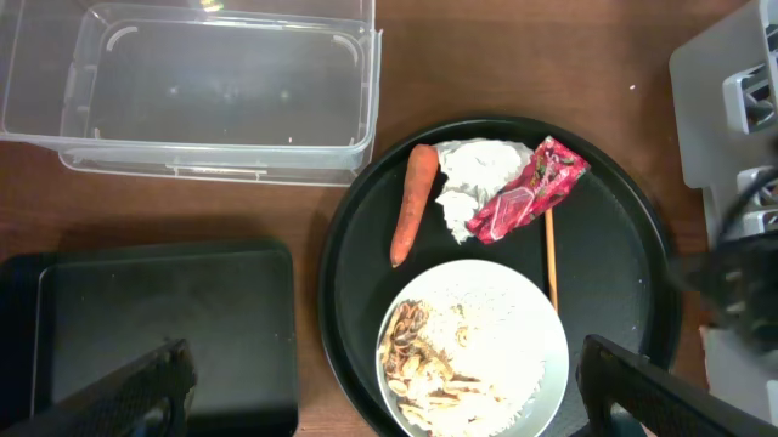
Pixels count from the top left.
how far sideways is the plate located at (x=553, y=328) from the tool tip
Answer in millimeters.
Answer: 163 mm right, more or less.
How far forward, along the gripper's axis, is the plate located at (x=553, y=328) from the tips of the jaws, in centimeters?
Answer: 23.2 cm forward.
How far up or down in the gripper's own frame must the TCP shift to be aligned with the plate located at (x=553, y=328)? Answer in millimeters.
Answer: You'd move 196 mm down.
